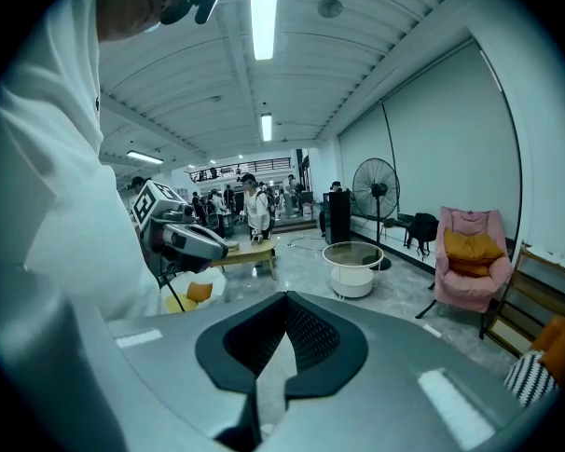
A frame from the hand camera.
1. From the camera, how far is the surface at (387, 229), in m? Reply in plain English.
Maybe 2.01 m.
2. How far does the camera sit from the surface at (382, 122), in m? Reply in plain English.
Close to 1.71 m.
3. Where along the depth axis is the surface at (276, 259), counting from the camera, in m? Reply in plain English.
It's about 2.50 m away.
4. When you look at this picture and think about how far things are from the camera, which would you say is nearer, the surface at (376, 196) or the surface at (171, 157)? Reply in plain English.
The surface at (376, 196), I think.
